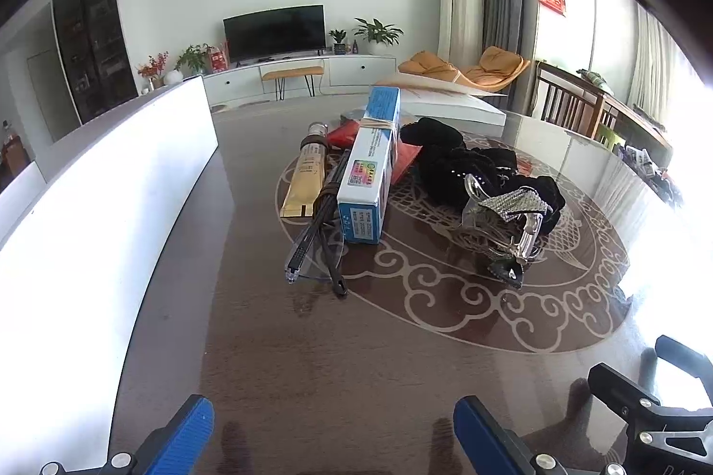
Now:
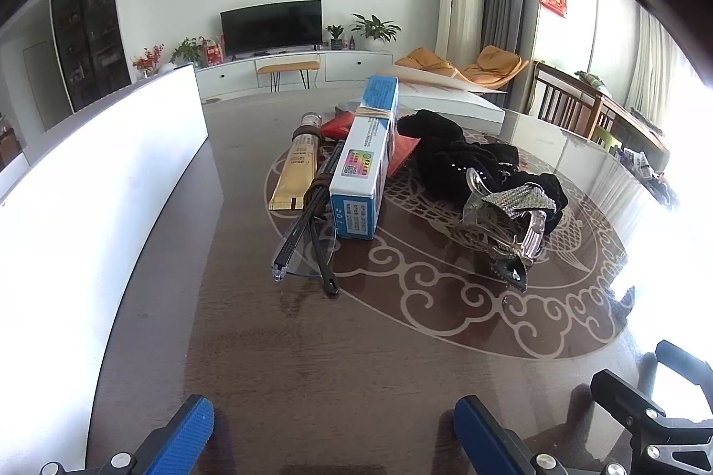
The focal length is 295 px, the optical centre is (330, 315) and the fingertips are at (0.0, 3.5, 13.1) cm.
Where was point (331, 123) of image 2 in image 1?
[337, 132]
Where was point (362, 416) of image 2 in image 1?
[369, 406]
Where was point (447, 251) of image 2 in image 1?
[448, 253]
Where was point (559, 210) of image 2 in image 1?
[556, 211]
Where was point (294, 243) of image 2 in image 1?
[305, 249]
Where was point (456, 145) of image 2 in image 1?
[456, 152]
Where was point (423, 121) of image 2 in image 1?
[424, 128]
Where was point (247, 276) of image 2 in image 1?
[261, 279]
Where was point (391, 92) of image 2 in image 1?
[393, 103]
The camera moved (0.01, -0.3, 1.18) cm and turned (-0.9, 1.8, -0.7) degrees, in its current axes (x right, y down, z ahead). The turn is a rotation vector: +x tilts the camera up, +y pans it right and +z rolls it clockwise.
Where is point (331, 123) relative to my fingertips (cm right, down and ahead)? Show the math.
Match in image 1: (337, 132)
Lens distortion: too large to triangulate
Depth by eye: about 23.8 cm
Right of the camera: about 0.0 cm
Down from the camera: about -18.2 cm
From the fingertips = (right, down, depth) - fingertips = (0.0, -18.2, 23.8) - (0.0, 3.5, 13.1) = (0.0, -21.7, 10.7) cm
If I closed now, would that point be between the fingertips? no
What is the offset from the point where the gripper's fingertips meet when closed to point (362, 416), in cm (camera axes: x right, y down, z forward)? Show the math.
Match in image 1: (369, 406)
Lens distortion: too large to triangulate
Depth by eye: about 11.4 cm
Right of the camera: about 1.3 cm
Down from the camera: about 4.1 cm
From the fingertips = (right, down, depth) - fingertips = (1.3, 4.1, 11.4) - (0.0, 3.5, 13.1) = (1.3, 0.6, -1.7) cm
If I closed now, would that point be between the fingertips? yes
